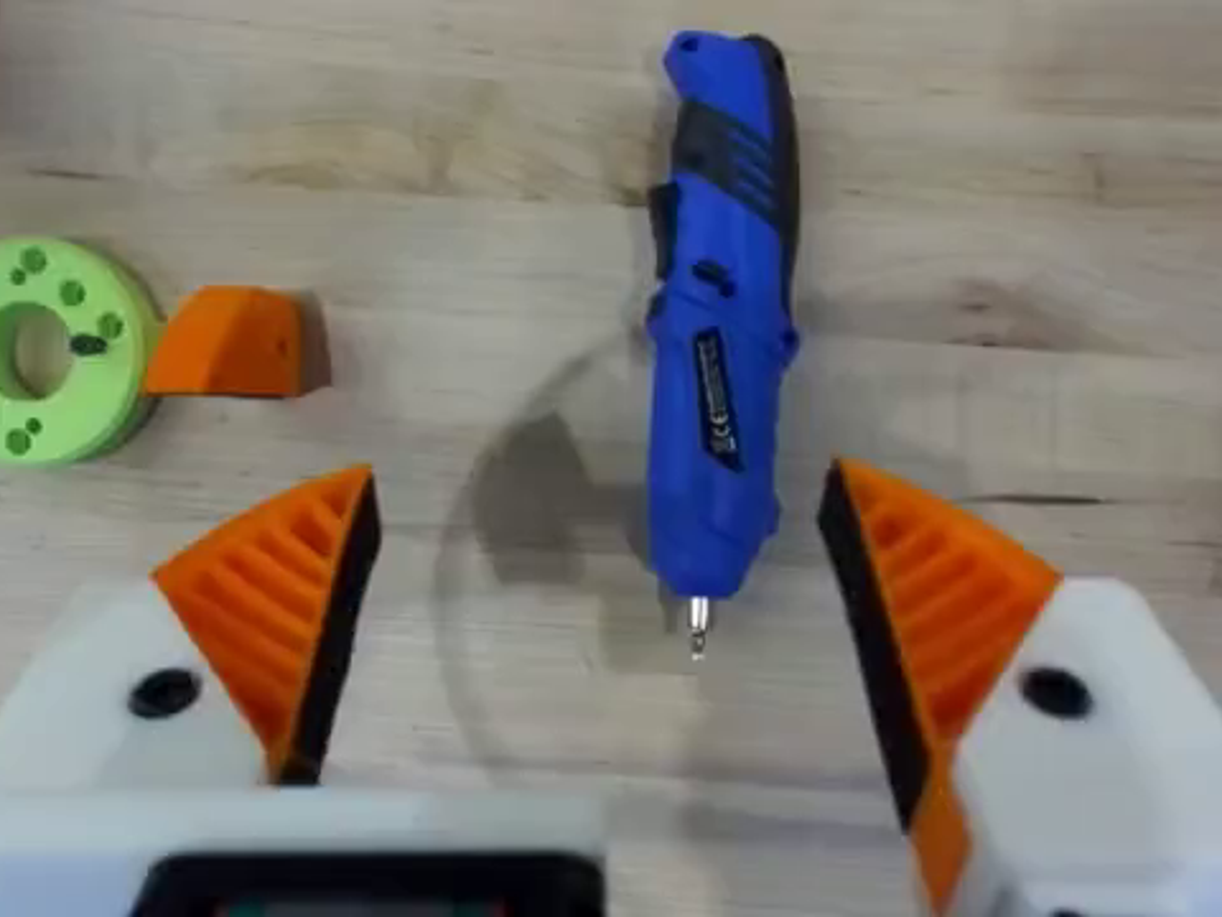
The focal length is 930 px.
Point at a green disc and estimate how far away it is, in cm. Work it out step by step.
Location: (19, 278)
Opposite edges: (24, 465), (48, 240)
Apparent size = √((48 − 24)² + (465 − 240)²) = 226 px
Physical size ≈ 8.6 cm
Depth = focal length × physical size ÷ apparent size = 930 × 8.6 ÷ 226 = 35.4 cm
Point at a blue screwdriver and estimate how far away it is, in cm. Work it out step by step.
Location: (724, 207)
Opposite edges: (655, 345), (798, 345)
Apparent size = 798 − 655 = 143 px
Physical size ≈ 5.3 cm
Depth = focal length × physical size ÷ apparent size = 930 × 5.3 ÷ 143 = 34.5 cm
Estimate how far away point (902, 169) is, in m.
0.36
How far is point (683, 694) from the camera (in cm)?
37.2
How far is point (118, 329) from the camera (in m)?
0.36
